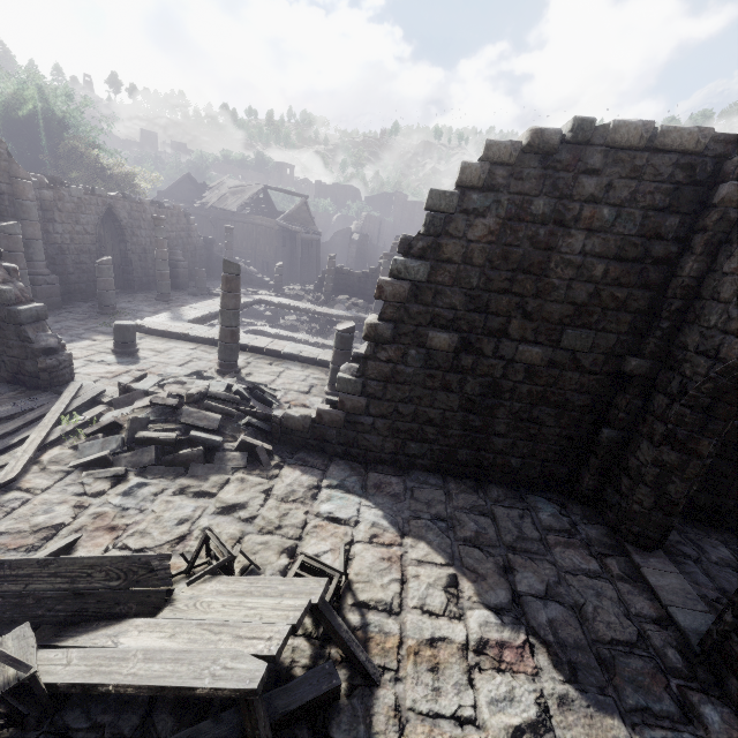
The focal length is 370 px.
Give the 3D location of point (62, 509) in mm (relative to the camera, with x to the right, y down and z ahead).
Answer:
(-4677, 2140, 5637)

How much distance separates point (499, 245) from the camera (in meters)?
6.54

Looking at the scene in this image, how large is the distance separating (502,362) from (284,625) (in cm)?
567

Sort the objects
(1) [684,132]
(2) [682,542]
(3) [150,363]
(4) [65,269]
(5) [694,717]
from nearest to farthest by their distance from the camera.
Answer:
(5) [694,717]
(1) [684,132]
(2) [682,542]
(3) [150,363]
(4) [65,269]

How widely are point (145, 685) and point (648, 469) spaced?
743 cm

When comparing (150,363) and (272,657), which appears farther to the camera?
(150,363)

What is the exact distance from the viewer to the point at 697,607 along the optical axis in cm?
560

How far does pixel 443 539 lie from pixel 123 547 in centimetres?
490

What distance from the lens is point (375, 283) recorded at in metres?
26.3

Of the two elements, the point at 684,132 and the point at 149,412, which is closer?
the point at 684,132

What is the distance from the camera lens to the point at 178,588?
4.80 metres

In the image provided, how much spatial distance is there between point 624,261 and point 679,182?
1330mm

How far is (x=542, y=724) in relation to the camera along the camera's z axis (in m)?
4.01

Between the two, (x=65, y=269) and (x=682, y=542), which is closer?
(x=682, y=542)

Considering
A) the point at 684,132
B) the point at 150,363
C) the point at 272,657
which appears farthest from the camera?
the point at 150,363

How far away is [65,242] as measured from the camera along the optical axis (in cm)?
1539

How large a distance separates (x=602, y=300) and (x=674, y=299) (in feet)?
3.35

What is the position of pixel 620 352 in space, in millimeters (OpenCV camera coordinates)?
(4694, -312, 6875)

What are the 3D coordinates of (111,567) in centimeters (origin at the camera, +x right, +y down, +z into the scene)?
(-303, 234, 433)

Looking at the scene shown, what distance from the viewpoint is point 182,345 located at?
13.2 meters

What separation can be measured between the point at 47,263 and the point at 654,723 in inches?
812

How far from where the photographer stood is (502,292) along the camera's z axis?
6.80 m

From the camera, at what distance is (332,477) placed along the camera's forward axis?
750 centimetres
